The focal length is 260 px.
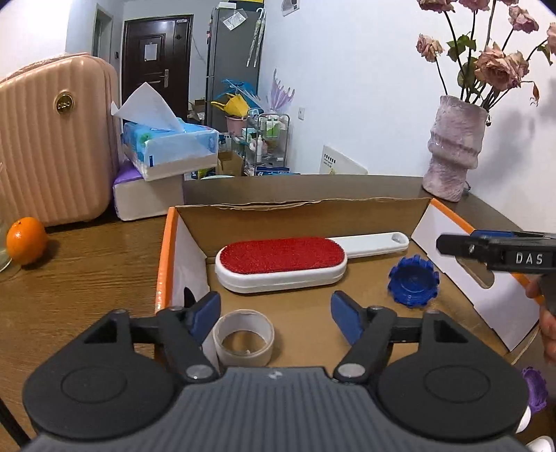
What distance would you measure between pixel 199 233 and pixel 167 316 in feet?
0.533

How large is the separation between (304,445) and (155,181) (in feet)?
1.096

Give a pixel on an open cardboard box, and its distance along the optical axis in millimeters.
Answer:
(295, 209), 269 millimeters

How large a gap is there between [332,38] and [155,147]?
1.451m

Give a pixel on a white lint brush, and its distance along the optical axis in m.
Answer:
[281,261], 0.241 m

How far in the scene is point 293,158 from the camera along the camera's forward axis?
187.7 cm

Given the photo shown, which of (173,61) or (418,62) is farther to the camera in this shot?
(173,61)

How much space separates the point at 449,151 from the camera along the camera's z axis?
460 millimetres

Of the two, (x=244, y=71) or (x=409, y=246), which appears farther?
(x=244, y=71)

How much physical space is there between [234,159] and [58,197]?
1992mm

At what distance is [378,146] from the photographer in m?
1.043

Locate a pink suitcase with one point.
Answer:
(52,139)

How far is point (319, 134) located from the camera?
149.8 centimetres

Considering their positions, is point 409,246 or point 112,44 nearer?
point 409,246

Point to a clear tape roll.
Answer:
(243, 337)

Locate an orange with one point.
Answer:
(26,240)

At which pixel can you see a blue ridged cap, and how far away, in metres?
(414,280), 0.248 metres

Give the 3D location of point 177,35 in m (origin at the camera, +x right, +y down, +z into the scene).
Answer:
(-1.638, -3.196, 3.098)

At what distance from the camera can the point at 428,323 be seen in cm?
8.0

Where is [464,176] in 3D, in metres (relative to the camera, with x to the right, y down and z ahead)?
(0.437, -0.131, 0.484)

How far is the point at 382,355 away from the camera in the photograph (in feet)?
0.223

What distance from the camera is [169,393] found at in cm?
4.8

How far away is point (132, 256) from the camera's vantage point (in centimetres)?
26.3
